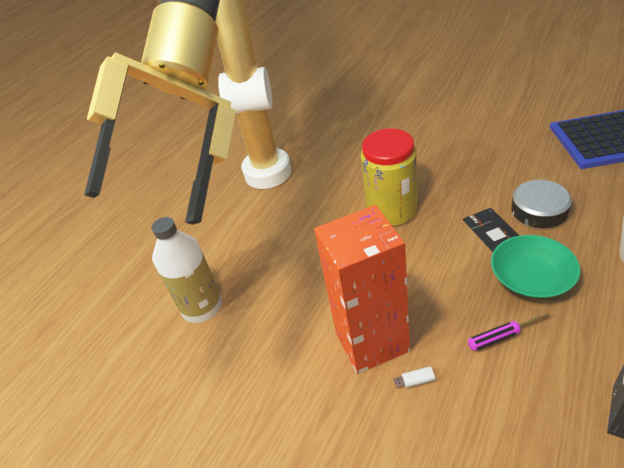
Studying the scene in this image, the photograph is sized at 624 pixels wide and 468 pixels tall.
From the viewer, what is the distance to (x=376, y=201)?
33.17 inches

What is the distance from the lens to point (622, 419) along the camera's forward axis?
562mm

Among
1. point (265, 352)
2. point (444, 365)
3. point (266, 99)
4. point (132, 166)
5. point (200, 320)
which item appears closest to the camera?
point (444, 365)

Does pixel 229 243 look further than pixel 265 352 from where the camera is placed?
Yes

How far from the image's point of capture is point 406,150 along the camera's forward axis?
2.564 feet

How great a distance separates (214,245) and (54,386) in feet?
1.050

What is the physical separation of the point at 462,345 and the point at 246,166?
51.6 cm

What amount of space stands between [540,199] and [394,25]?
78.2 centimetres

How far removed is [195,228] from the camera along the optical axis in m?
0.947

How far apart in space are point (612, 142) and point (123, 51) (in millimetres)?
1303

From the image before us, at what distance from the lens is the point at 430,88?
1157 mm

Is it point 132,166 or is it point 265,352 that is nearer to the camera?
point 265,352

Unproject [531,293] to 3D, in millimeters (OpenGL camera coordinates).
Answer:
(303, -82, -732)

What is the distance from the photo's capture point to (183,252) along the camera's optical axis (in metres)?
0.711

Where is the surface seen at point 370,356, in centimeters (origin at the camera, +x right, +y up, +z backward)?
(7.4, -15.7, -67.6)

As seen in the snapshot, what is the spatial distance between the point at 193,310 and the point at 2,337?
0.322 metres

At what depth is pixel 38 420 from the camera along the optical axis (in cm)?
71.6

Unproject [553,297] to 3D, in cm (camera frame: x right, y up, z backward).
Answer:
(33.3, -8.8, -73.0)

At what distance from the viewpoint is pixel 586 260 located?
76.5 cm

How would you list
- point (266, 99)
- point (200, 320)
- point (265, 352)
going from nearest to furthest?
point (265, 352)
point (200, 320)
point (266, 99)

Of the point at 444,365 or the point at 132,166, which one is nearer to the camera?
the point at 444,365

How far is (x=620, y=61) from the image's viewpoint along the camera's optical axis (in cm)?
111.9

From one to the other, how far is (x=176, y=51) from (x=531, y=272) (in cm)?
57.7
